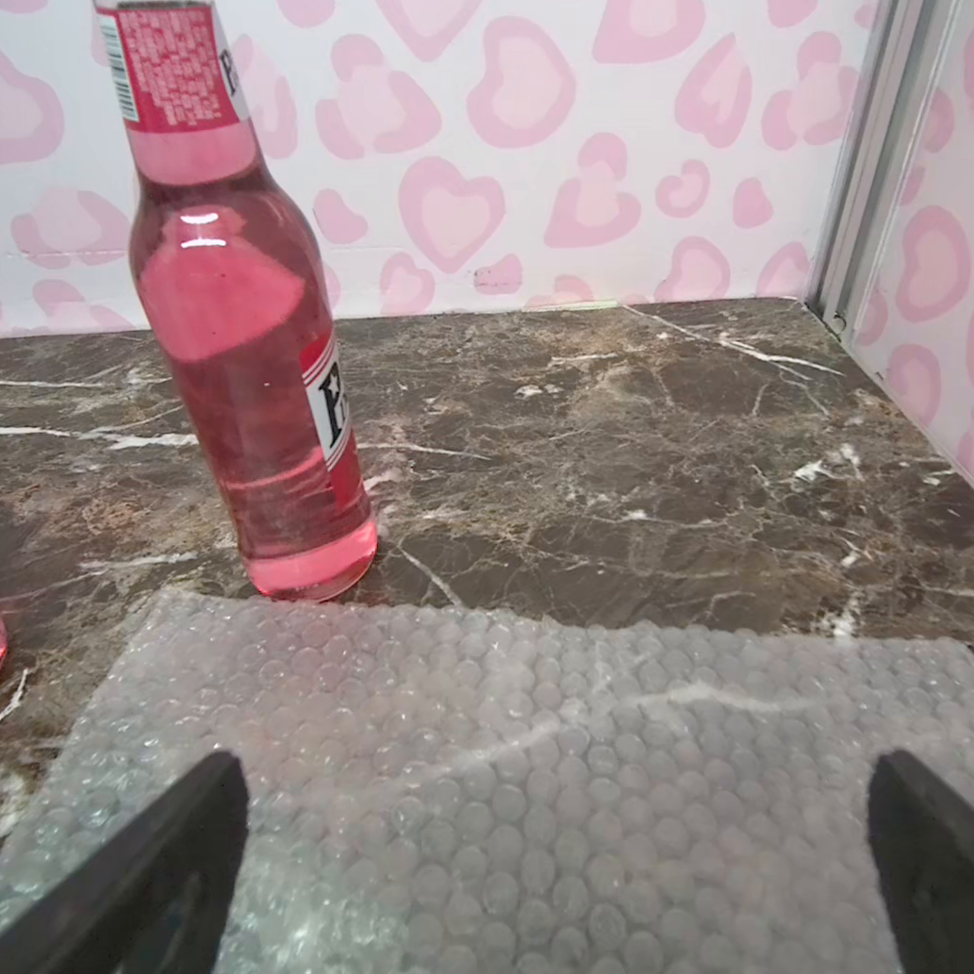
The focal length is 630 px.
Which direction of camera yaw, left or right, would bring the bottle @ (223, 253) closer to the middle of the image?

Left.

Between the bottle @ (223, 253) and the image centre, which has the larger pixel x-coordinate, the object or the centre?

The centre.

